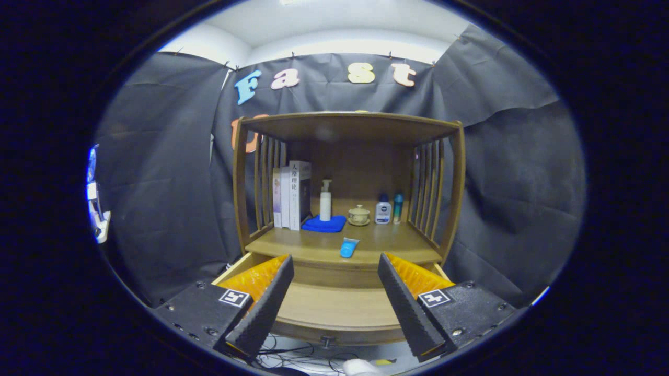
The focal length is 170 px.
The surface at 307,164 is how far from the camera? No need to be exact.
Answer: 63 cm
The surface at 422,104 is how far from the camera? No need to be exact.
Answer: 90 cm
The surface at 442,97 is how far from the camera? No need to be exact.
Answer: 84 cm
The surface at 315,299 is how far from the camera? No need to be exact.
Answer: 33 cm
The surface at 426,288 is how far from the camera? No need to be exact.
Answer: 8 cm
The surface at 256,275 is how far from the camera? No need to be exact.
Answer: 10 cm
